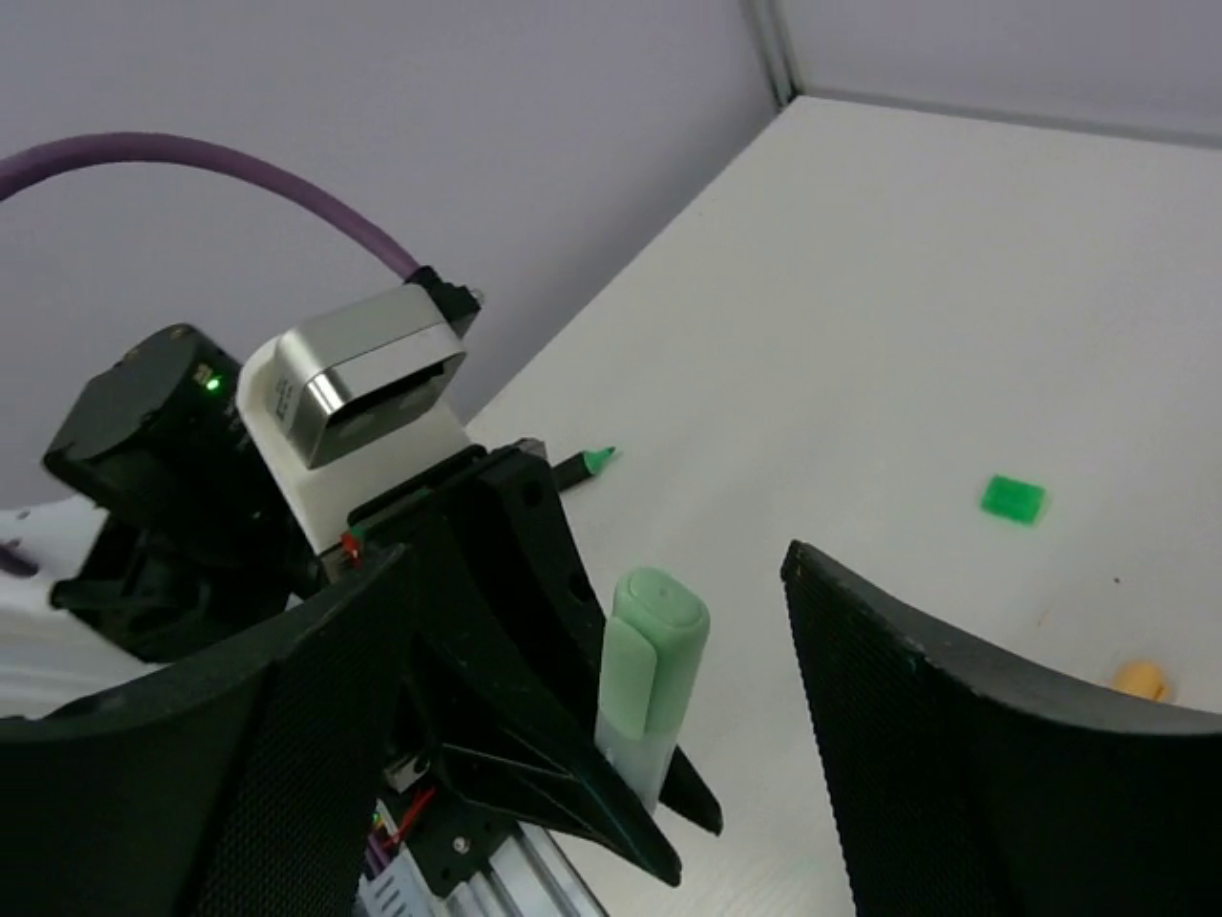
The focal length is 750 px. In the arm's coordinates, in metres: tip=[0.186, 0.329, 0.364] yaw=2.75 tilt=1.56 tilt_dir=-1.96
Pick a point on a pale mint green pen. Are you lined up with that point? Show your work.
Pale mint green pen: pixel (655, 639)
Where the gripper would land, going straight down: (636, 608)
Offset right in the picture ≈ 0.002 m
Offset up in the picture ≈ -0.006 m
Picture right, in the arm's axes = (cos(yaw), sin(yaw)) = (cos(2.75), sin(2.75)) = (-0.924, 0.382)
Picture up, in the arm's axes = (-sin(yaw), cos(yaw)) = (-0.382, -0.924)
Move = offset right * picture right + offset up * picture up = 0.002 * (-0.924, 0.382) + (-0.006) * (-0.382, -0.924) = (0.000, 0.006) m
Goal = tip + move = (0.186, 0.329) + (0.000, 0.006) = (0.186, 0.335) m
Length of the move = sqrt(0.000^2 + 0.006^2) = 0.006 m
Lined up (within 0.02 m)? 0.006 < 0.02, so yes
